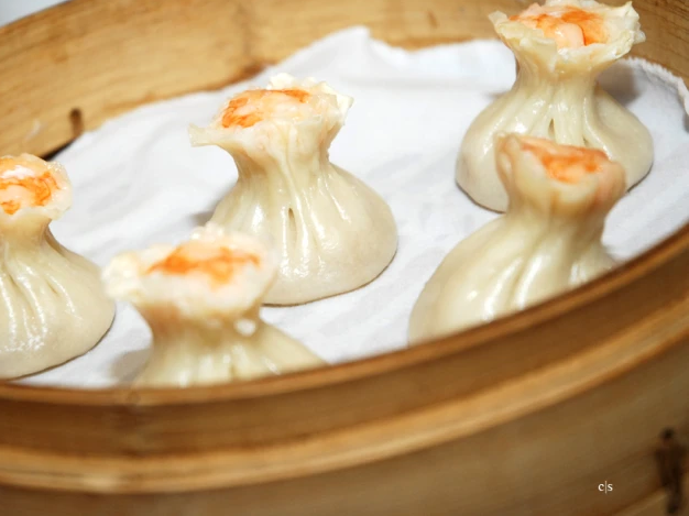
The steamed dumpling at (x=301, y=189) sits 381mm from the camera.
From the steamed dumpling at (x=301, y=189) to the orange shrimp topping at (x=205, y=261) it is 72mm.
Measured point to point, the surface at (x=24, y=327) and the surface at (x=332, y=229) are 78mm apart.
